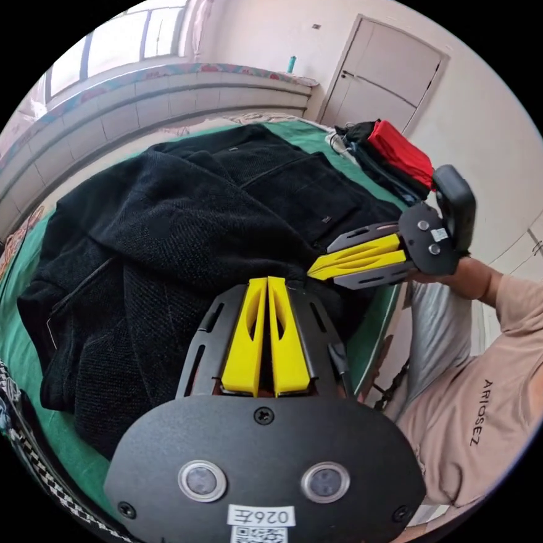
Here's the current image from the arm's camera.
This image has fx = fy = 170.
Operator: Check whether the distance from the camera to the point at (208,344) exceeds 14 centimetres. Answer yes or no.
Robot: no
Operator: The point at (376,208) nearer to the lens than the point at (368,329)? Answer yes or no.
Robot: no
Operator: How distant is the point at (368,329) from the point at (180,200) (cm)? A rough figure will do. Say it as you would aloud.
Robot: thirty-four centimetres
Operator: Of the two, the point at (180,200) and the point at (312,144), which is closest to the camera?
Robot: the point at (180,200)
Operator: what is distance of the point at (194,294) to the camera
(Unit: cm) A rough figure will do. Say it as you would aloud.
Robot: eighteen centimetres
